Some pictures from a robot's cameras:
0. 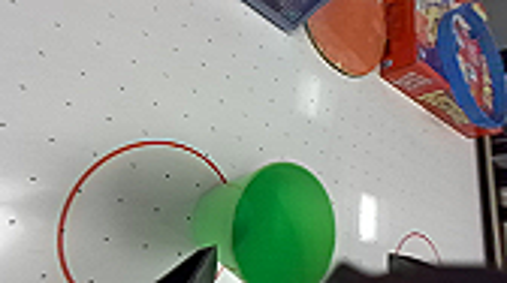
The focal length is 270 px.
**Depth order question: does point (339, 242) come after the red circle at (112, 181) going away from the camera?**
yes

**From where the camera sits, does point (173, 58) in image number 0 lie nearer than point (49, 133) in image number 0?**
no

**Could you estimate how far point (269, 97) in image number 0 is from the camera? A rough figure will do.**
Maybe 0.28 m.

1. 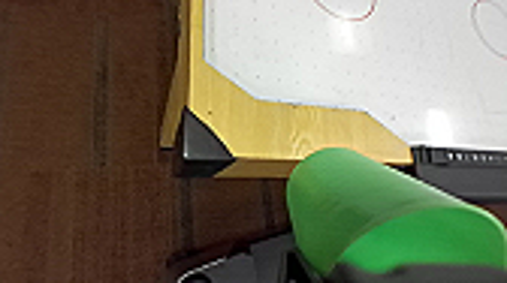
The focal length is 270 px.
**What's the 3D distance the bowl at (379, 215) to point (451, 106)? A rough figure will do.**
My estimate is 0.39 m.

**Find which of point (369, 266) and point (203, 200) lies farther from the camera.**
Point (203, 200) lies farther out.

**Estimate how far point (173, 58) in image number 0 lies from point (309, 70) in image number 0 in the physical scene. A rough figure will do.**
They're about 0.16 m apart.

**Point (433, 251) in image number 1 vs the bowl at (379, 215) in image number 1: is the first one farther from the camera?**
yes

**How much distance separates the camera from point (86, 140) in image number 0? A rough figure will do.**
The depth is 0.19 m.

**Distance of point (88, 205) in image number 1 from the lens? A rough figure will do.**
Somewhere near 0.89 m.

